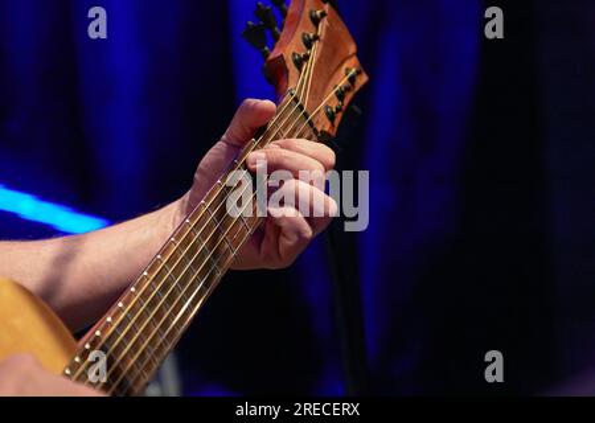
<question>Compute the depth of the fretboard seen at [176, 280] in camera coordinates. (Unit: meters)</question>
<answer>1.155 m</answer>
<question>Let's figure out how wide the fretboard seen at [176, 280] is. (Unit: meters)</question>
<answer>0.060 m</answer>
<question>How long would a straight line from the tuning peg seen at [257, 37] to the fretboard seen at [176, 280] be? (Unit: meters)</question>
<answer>0.311 m</answer>
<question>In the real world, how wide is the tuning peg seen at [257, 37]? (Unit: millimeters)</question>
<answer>21 mm</answer>
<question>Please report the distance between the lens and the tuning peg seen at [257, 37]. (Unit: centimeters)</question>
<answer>132.3 cm</answer>
